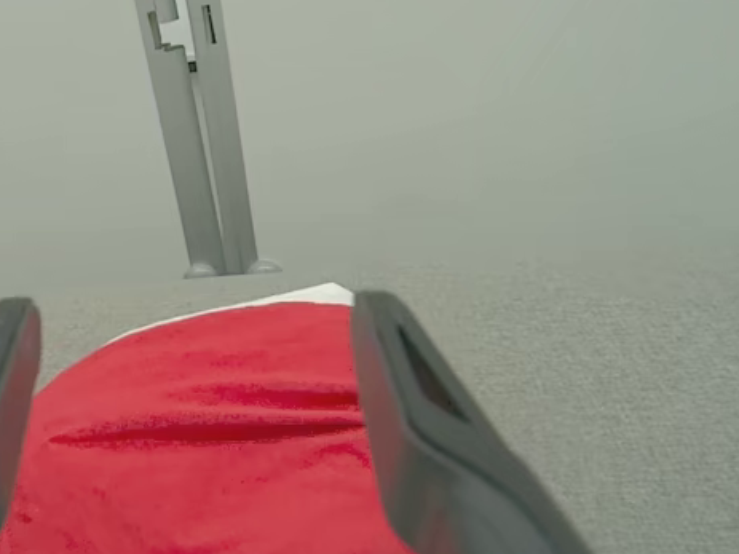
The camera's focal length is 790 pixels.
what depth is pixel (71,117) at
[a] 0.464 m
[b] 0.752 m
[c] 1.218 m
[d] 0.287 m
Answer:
[b] 0.752 m
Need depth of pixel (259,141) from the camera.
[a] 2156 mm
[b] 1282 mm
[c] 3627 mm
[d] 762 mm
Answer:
[d] 762 mm
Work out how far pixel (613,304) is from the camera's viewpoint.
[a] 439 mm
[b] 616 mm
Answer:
[a] 439 mm
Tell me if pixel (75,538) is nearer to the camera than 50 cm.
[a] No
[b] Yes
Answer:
[b] Yes
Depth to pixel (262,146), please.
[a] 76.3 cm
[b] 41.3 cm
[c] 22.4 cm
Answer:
[a] 76.3 cm
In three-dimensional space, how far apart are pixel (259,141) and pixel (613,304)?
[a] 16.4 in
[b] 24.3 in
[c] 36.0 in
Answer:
[a] 16.4 in
